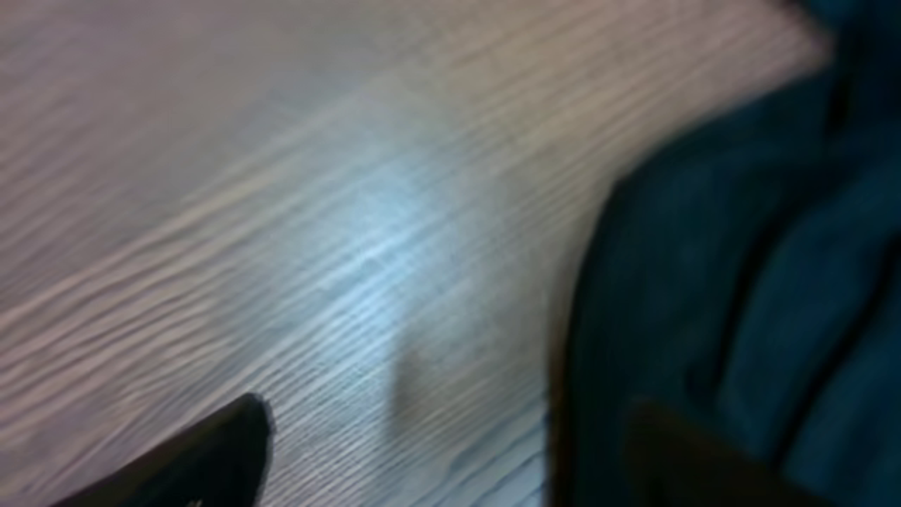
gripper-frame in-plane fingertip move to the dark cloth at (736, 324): right by 130 millimeters, down by 44 millimeters
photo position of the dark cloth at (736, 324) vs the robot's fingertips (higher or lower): higher
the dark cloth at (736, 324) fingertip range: 171 millimeters
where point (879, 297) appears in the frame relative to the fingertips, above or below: above
